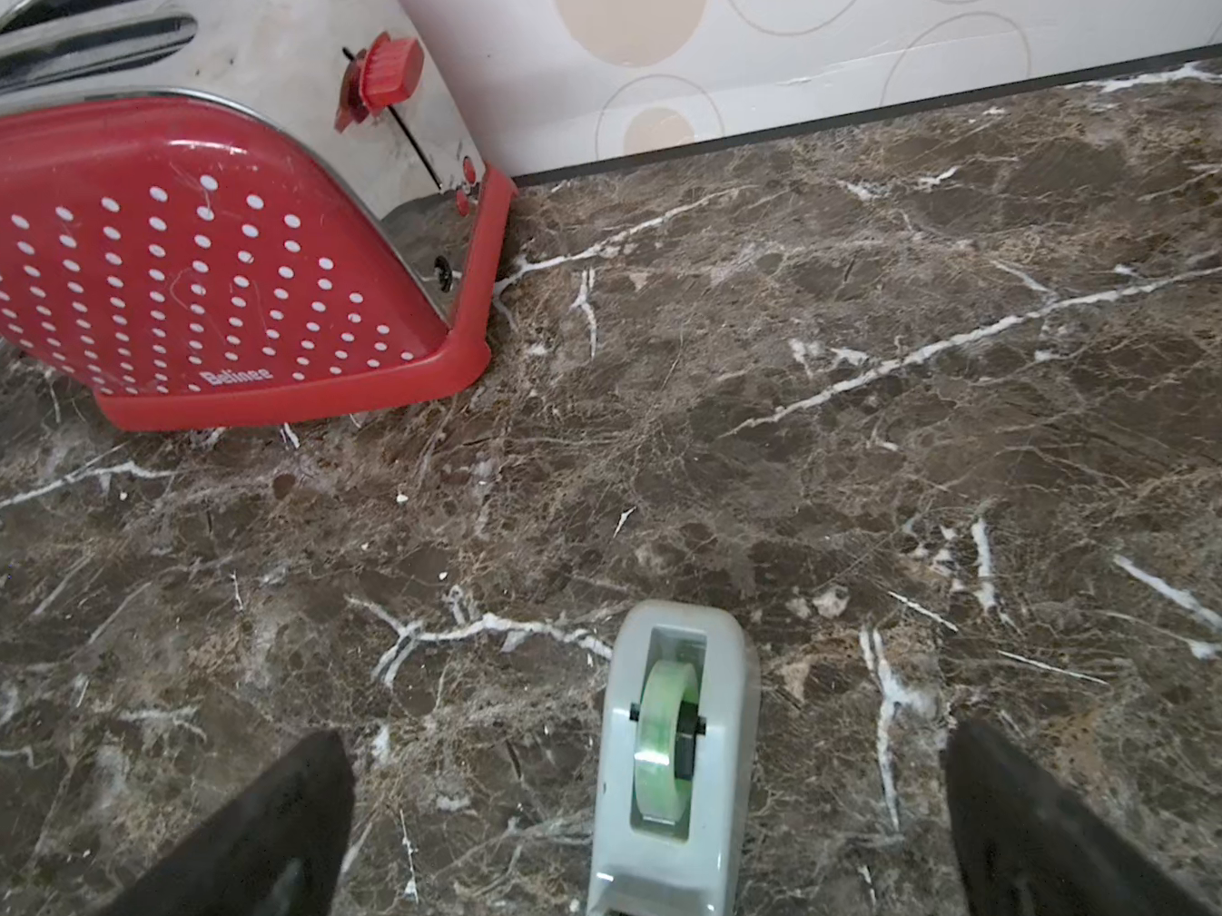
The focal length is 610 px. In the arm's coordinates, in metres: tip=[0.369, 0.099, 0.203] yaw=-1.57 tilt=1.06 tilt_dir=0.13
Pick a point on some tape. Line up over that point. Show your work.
Tape: at (677, 775)
Going straight down, the gripper lands at: (740, 806)
Offset right in the image ≈ -0.020 m
Offset up in the image ≈ 0.008 m
Image right, in the arm's axes = (cos(yaw), sin(yaw)) = (cos(-1.57), sin(-1.57)) = (0.001, -1.000)
Image up, in the arm's axes = (-sin(yaw), cos(yaw)) = (1.000, 0.001)
Move = offset right * image right + offset up * image up = -0.020 * (0.001, -1.000) + 0.008 * (1.000, 0.001) = (0.008, 0.020) m
Target = tip + move = (0.369, 0.099) + (0.008, 0.020) = (0.377, 0.119) m
Distance to move = sqrt(0.008^2 + 0.020^2) = 0.022 m
Lined up before the move (within 0.02 m)? 0.022 >= 0.02, so no
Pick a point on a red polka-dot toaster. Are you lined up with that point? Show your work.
Red polka-dot toaster: at (155, 265)
Going straight down, the gripper lands at: (740, 806)
Offset right in the image ≈ -0.251 m
Offset up in the image ≈ 0.198 m
Image right, in the arm's axes = (cos(yaw), sin(yaw)) = (cos(-1.57), sin(-1.57)) = (0.001, -1.000)
Image up, in the arm's axes = (-sin(yaw), cos(yaw)) = (1.000, 0.001)
Move = offset right * image right + offset up * image up = -0.251 * (0.001, -1.000) + 0.198 * (1.000, 0.001) = (0.198, 0.251) m
Target = tip + move = (0.369, 0.099) + (0.198, 0.251) = (0.567, 0.350) m
Distance to move = sqrt(0.198^2 + 0.251^2) = 0.320 m
Lined up (within 0.02 m)? 0.320 >= 0.02, so no
